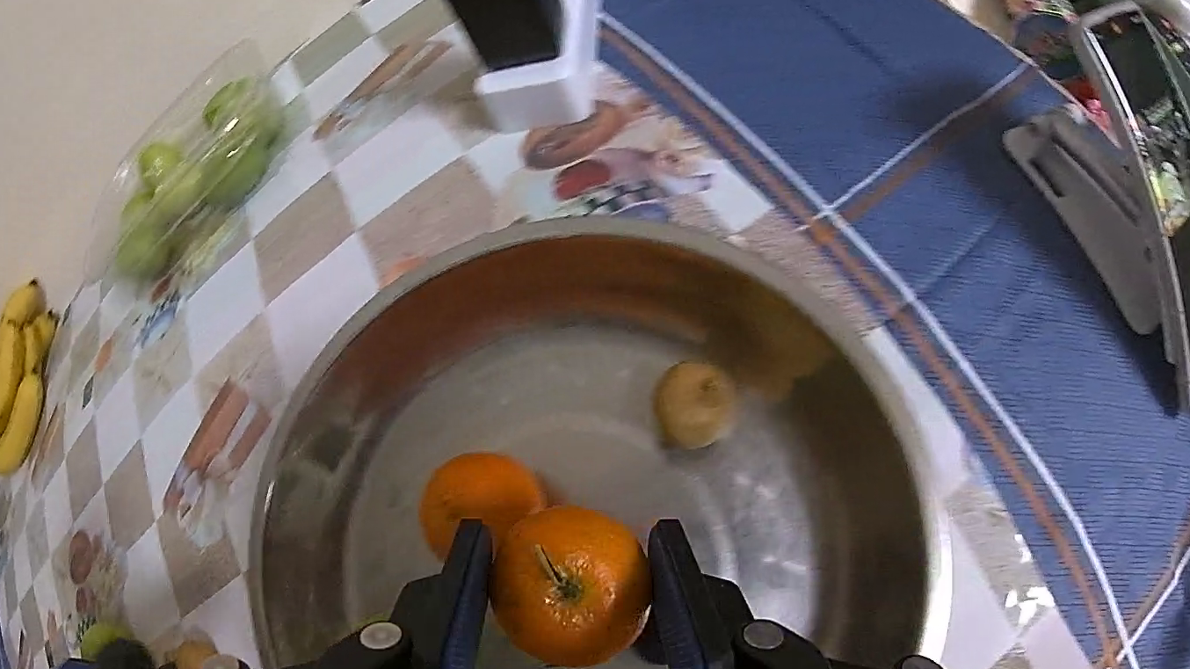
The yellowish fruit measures 2.6 cm across.
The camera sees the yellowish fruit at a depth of 15.5 cm.
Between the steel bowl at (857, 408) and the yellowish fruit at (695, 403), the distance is 4.8 cm.
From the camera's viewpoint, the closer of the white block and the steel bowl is the steel bowl.
